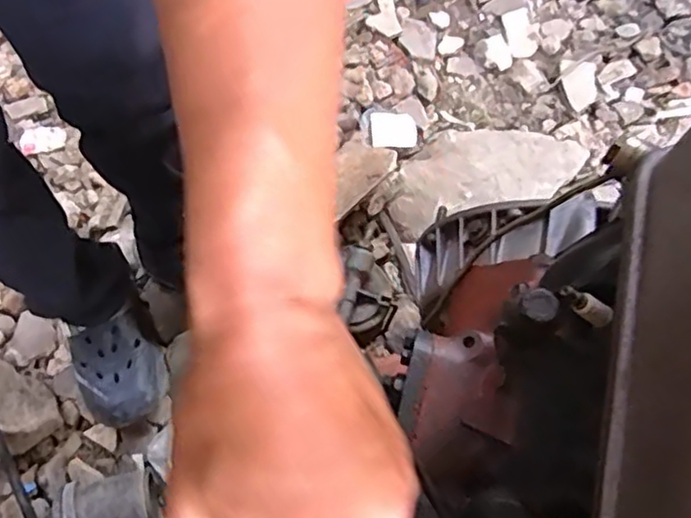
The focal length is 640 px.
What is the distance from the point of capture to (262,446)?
188mm

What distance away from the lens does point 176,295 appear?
950 millimetres

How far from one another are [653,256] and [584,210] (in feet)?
0.825

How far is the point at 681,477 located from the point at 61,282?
0.659 metres

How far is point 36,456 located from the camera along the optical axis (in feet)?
2.822

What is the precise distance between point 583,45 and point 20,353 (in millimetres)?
1111

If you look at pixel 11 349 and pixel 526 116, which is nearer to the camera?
pixel 11 349

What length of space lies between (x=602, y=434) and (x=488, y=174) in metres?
0.814

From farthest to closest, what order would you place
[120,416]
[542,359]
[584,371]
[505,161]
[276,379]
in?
[505,161], [120,416], [542,359], [584,371], [276,379]

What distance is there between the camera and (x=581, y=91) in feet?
3.793

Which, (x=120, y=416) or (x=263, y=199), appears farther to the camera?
(x=120, y=416)

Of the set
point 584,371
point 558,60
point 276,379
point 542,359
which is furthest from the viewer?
point 558,60

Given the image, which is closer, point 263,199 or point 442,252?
point 263,199

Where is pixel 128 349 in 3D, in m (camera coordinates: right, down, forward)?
(-0.303, 0.125, 0.864)

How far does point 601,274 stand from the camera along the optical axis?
13.16 inches

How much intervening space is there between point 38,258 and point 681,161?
2.092ft

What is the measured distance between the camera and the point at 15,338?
3.087 feet

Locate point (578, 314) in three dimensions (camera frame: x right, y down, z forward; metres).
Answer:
(0.116, 0.027, 0.336)

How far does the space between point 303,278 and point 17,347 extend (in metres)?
0.884

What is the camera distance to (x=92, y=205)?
105.6 cm

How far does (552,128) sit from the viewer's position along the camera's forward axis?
1.130 m

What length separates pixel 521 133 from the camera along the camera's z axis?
43.94 inches

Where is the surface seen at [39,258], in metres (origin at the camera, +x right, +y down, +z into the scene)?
(-0.347, 0.000, 0.693)
